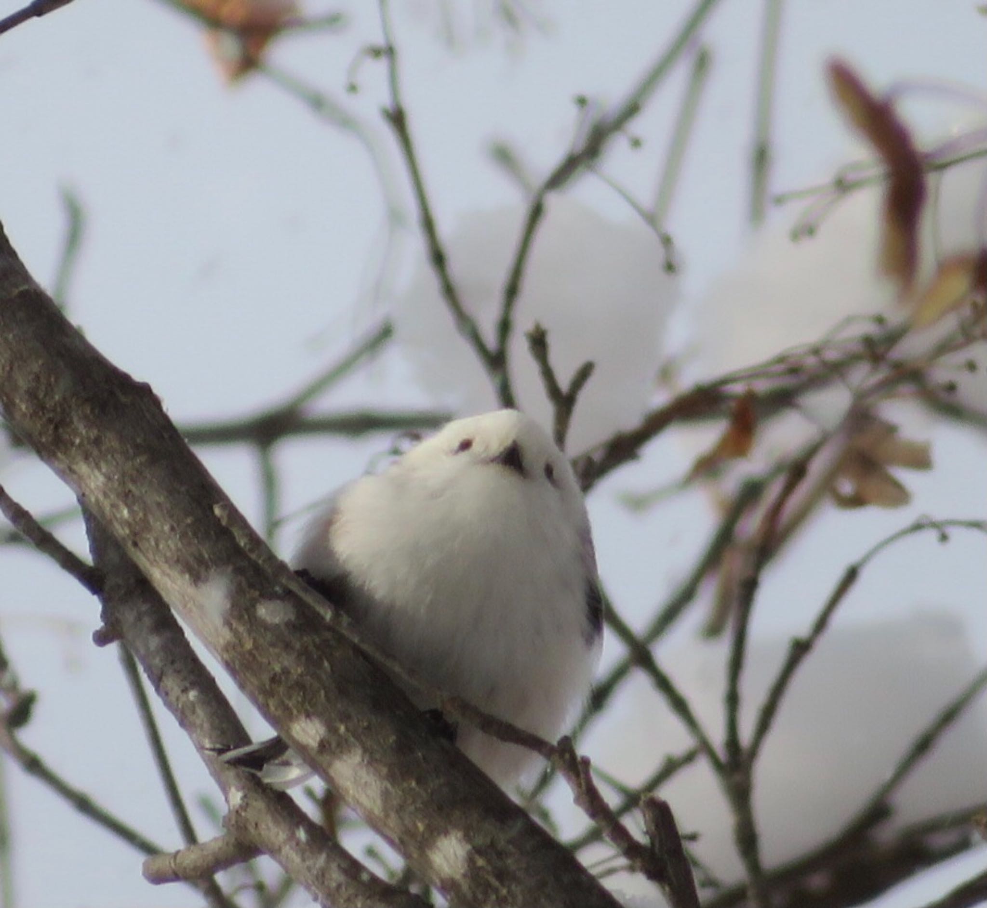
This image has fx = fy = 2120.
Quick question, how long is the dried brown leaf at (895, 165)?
about 4.7 cm

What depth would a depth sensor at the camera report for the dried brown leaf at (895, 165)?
about 43.1 cm

